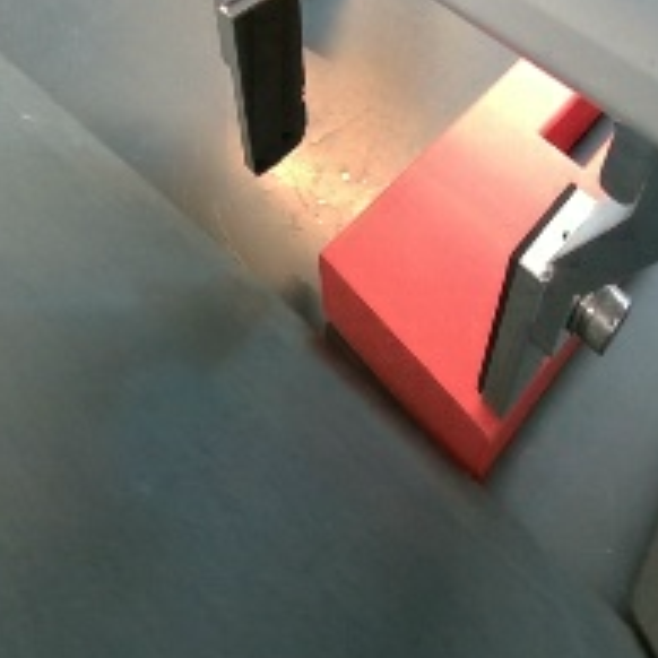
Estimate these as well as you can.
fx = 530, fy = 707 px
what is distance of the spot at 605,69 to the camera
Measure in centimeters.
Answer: It's roughly 6.3 centimeters from the lens.
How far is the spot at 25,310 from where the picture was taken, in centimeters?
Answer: The camera is 10.3 centimeters from the spot at 25,310.
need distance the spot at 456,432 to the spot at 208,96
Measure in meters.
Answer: I get 0.157 meters.
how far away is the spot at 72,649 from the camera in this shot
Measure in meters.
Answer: Looks like 0.059 meters.
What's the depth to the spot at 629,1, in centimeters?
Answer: It's about 6.0 centimeters away.
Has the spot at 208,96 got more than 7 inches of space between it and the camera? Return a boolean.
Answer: true
